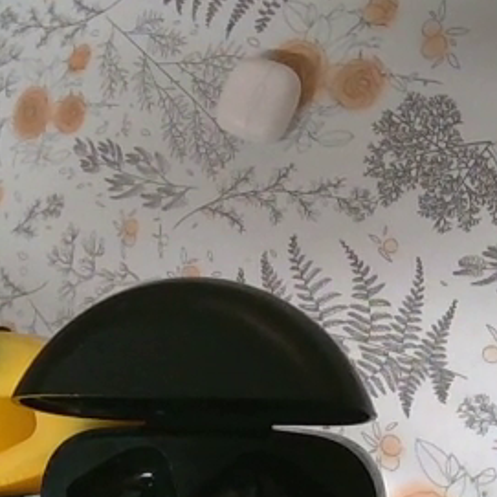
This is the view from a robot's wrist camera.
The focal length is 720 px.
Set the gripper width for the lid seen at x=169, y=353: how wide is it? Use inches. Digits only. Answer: 0.8
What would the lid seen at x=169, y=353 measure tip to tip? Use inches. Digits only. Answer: 1.5
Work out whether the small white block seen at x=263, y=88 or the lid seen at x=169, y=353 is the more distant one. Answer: small white block
